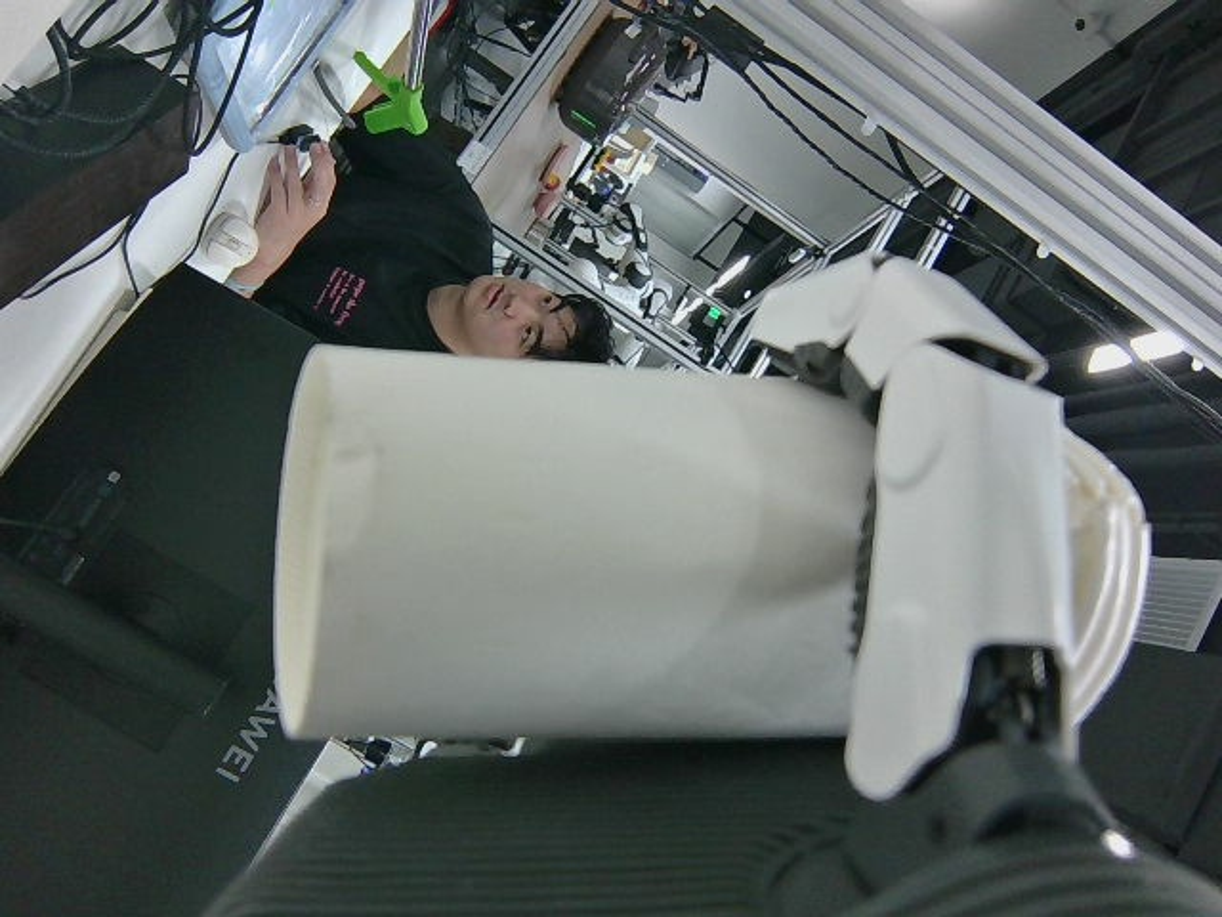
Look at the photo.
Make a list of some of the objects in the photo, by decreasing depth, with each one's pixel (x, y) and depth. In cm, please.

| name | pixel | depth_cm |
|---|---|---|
| green plastic clamp | [403, 107] | 110.6 |
| white round device | [230, 241] | 102.6 |

